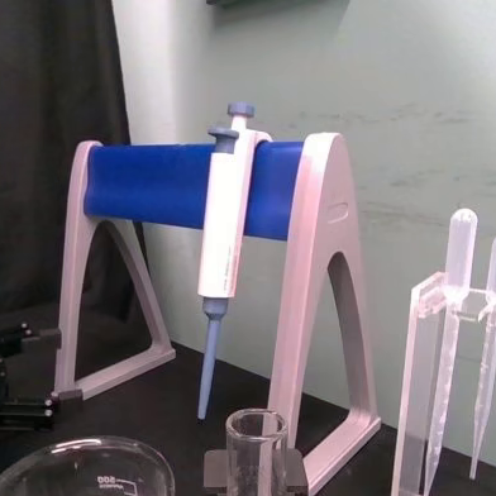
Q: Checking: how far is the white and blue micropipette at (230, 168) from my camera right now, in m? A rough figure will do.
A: 0.35 m
